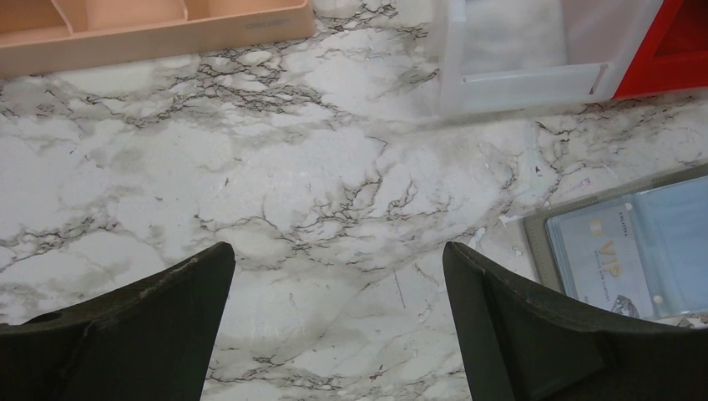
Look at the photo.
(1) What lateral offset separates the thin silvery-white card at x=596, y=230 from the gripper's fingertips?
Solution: Right 18.4 centimeters
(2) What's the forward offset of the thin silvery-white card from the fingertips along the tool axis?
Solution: 7.3 centimeters
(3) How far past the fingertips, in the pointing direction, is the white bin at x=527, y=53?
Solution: 18.6 centimeters
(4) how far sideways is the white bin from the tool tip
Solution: Right 14.0 centimeters
